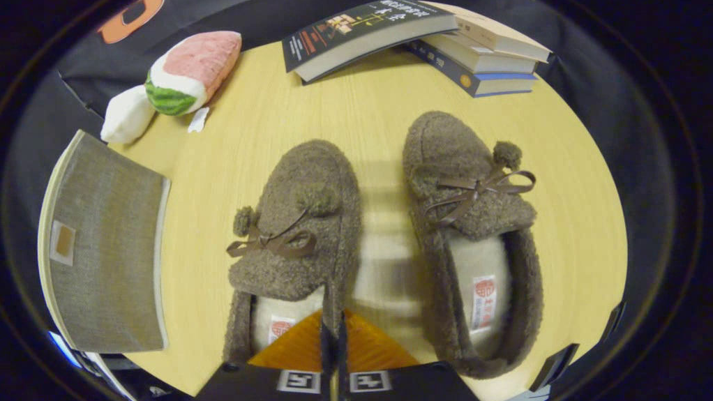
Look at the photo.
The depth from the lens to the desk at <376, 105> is 25.7 centimetres.
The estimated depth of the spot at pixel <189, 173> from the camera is 23.8 centimetres.
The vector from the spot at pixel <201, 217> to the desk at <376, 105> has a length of 25.9 centimetres.
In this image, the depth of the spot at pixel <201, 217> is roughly 20.9 centimetres.
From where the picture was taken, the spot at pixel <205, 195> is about 22.1 centimetres away.
